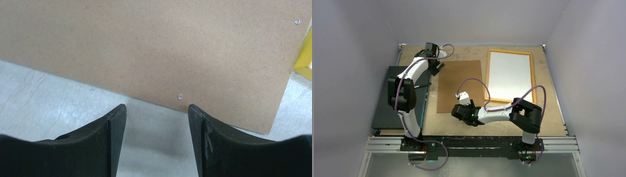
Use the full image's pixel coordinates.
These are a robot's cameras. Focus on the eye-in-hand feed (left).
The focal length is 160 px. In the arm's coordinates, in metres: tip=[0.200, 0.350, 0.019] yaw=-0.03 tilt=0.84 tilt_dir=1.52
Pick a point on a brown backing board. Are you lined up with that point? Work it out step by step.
Brown backing board: pixel (154, 48)
Spot straight below the gripper: (157, 106)
Gap right in the picture: about -0.003 m
Gap up in the picture: about 0.055 m
Picture right, in the arm's axes = (cos(yaw), sin(yaw)) = (cos(-0.03), sin(-0.03)) = (1.000, -0.030)
Picture up, in the arm's axes = (-sin(yaw), cos(yaw)) = (0.030, 1.000)
Move = gap right * picture right + gap up * picture up = -0.003 * (1.000, -0.030) + 0.055 * (0.030, 1.000) = (-0.001, 0.055) m
Goal = tip + move = (0.200, 0.350) + (-0.001, 0.055) = (0.199, 0.405) m
Distance to move = sqrt((-0.001)^2 + 0.055^2) = 0.055 m
Lined up (within 0.02 m)? 0.055 >= 0.02, so no
